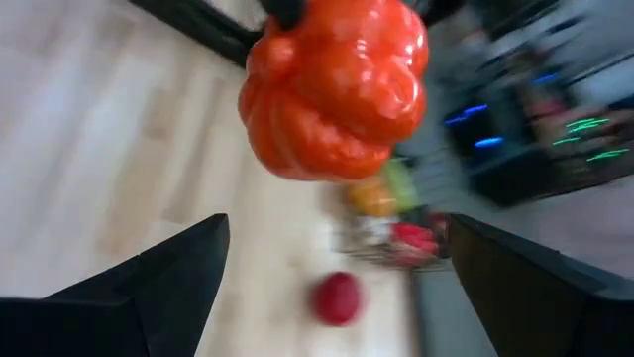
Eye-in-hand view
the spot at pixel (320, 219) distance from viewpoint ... 19.6in
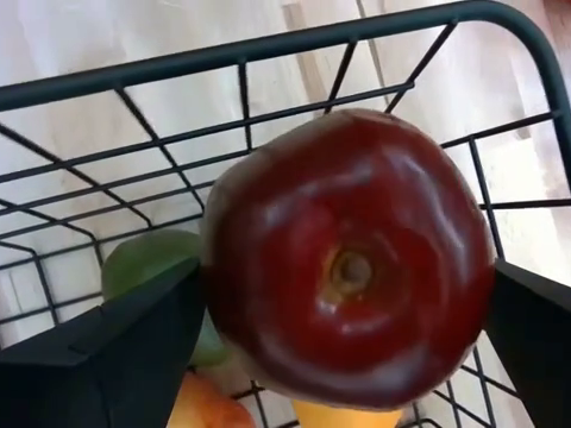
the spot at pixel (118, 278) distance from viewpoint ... 6.8in
